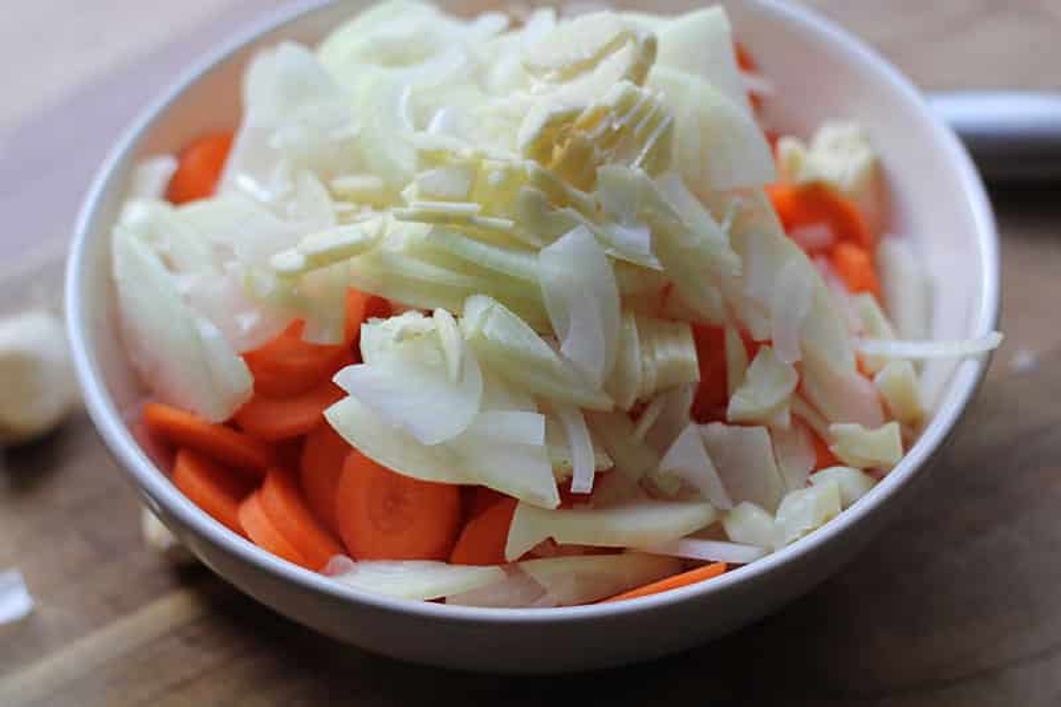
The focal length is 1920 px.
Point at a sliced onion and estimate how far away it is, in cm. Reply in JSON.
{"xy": [450, 456], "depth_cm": 35.3}
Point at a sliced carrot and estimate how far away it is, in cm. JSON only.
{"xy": [210, 439], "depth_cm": 37.8}
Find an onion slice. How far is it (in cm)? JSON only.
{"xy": [930, 348], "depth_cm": 38.3}
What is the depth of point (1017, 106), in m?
0.464
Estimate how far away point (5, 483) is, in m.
0.424
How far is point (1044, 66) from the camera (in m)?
0.502
